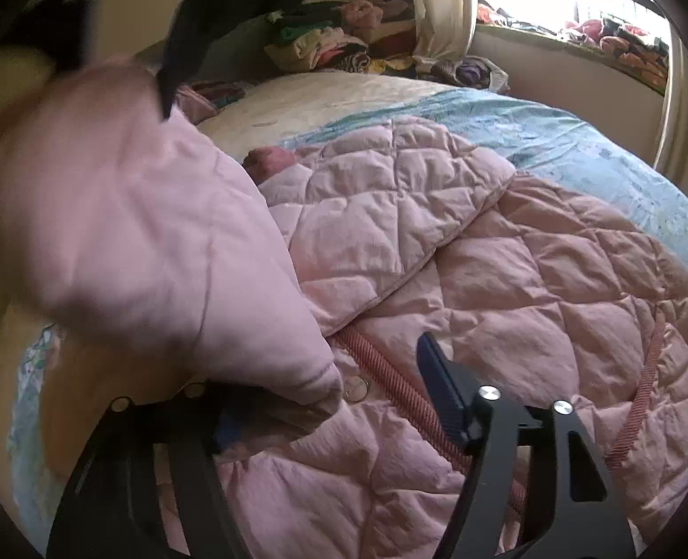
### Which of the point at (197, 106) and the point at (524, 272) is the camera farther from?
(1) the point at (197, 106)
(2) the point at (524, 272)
1

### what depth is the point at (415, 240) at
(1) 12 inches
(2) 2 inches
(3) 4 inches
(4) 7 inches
4

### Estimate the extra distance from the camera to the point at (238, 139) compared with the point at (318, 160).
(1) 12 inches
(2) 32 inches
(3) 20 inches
1

